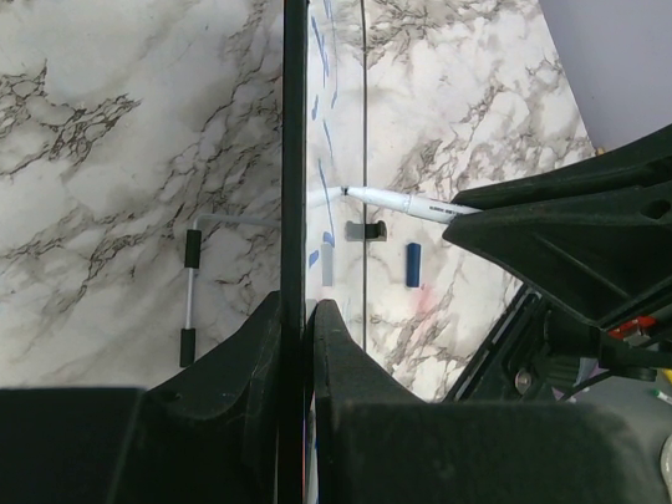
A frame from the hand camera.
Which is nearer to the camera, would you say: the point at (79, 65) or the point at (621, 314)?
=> the point at (621, 314)
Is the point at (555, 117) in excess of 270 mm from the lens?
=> yes
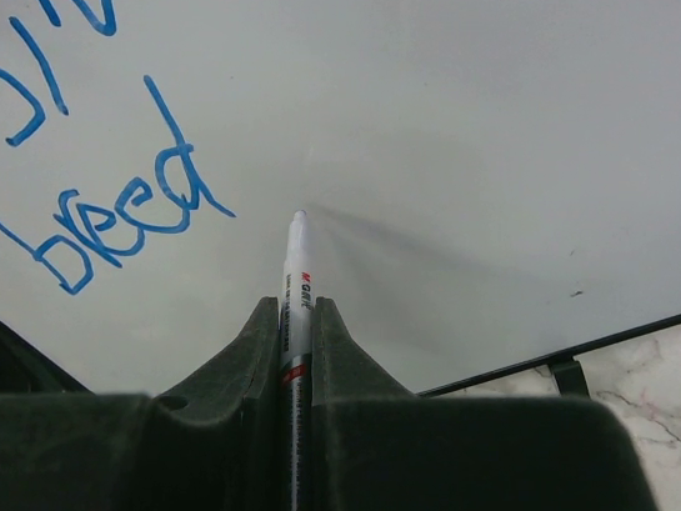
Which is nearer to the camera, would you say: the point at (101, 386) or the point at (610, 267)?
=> the point at (610, 267)
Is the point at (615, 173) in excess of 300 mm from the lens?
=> no
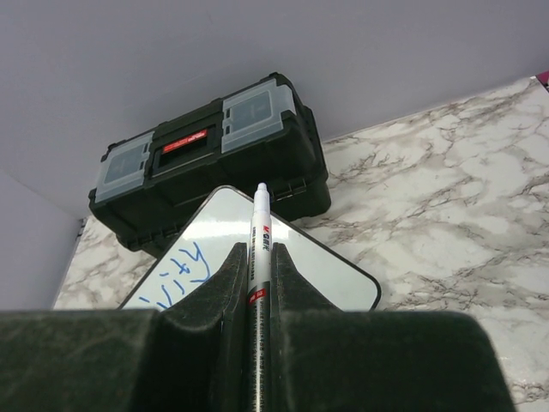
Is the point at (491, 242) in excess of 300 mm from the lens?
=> yes
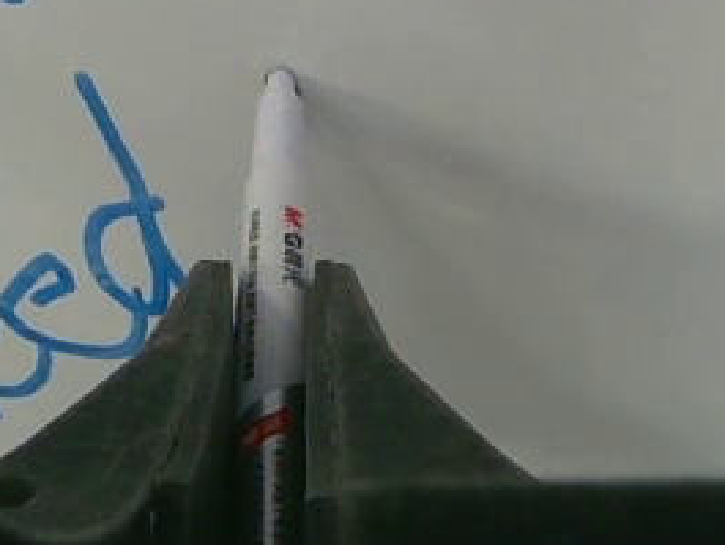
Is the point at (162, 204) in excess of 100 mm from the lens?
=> yes
